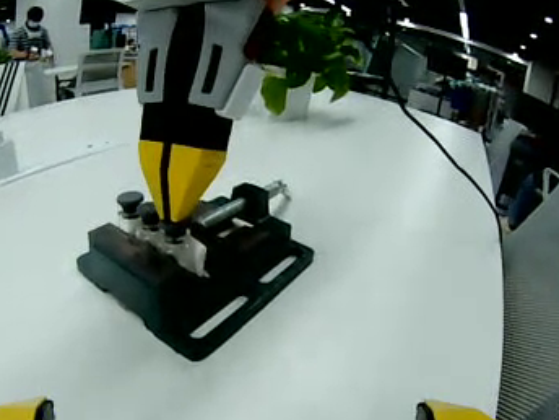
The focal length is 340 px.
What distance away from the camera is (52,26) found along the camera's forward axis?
369.5 cm

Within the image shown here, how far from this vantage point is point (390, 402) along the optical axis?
6.73 inches

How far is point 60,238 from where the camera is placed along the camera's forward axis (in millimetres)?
264

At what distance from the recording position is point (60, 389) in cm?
13.8

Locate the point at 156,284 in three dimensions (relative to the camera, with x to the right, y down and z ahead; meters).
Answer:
(-0.066, 0.039, 0.173)

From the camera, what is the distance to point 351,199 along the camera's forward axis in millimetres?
432

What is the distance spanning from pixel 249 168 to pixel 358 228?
187mm

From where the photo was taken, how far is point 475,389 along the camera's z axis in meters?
0.184

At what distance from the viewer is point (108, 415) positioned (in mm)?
134

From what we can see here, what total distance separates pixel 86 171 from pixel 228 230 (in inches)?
10.49

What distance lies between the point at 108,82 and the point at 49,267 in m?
3.127

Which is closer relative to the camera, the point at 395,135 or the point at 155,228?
the point at 155,228

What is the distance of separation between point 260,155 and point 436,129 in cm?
90.6

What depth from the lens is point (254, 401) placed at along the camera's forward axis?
16.1cm

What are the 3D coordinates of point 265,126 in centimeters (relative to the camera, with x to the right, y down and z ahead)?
(-2.7, -18.3, 73.5)

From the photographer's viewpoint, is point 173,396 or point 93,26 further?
point 93,26

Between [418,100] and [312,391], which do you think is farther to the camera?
[418,100]
